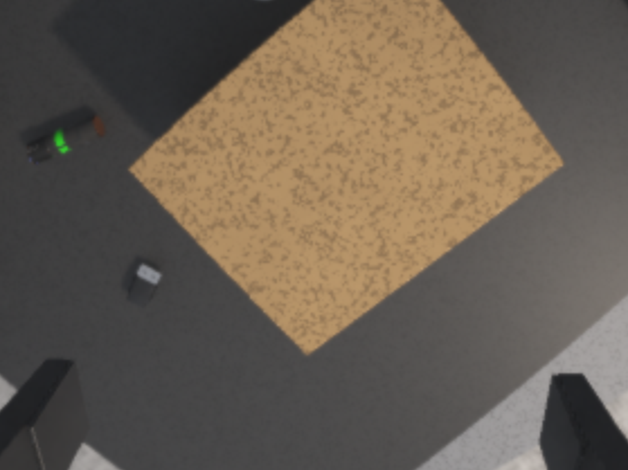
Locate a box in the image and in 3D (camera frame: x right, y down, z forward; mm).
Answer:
(347,151), at (15, -37, 311)

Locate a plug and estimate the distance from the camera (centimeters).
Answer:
(145, 284), 44.1 centimeters

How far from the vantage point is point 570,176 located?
0.406 metres

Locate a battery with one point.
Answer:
[66, 140]

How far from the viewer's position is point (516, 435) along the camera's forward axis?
1.554 ft

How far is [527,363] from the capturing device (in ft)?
1.481

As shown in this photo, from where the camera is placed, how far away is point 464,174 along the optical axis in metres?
0.310
